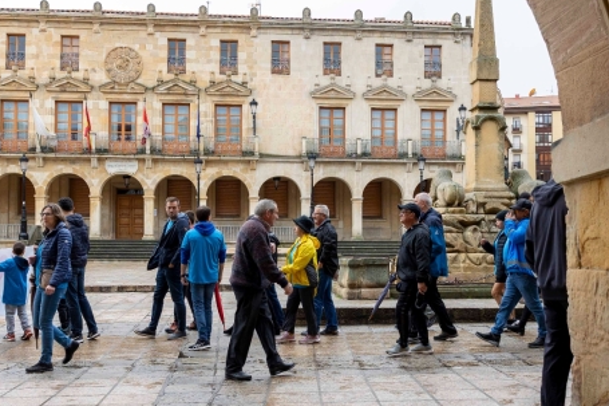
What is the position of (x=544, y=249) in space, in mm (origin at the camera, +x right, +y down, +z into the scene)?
(1387, 270, 4337)

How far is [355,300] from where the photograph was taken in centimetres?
1053

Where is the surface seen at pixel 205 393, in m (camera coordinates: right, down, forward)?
(-0.76, 1.46, 5.60)

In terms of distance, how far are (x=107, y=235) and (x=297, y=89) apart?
443 inches

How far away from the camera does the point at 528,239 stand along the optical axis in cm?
475

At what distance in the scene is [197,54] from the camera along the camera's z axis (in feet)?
111

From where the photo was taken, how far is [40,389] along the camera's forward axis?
227 inches

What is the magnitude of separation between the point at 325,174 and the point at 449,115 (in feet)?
21.8

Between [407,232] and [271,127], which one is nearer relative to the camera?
[407,232]

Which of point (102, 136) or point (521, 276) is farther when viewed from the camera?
point (102, 136)

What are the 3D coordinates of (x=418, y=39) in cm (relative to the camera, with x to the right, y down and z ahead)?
(541, -780, 3505)

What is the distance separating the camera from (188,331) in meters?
9.01

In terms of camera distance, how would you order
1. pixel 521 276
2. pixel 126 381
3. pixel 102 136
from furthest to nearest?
pixel 102 136 → pixel 521 276 → pixel 126 381

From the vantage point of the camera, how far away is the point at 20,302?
324 inches

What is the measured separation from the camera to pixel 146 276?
61.7 feet

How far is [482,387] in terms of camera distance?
5668 millimetres

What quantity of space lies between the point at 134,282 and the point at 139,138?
56.3 feet

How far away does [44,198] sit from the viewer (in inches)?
1270

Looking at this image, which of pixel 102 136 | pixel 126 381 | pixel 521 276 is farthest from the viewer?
pixel 102 136

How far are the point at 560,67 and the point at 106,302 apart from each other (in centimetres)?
1061

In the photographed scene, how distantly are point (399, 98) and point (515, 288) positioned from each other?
27814 millimetres

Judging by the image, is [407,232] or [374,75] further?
[374,75]

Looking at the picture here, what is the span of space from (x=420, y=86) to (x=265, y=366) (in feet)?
97.3
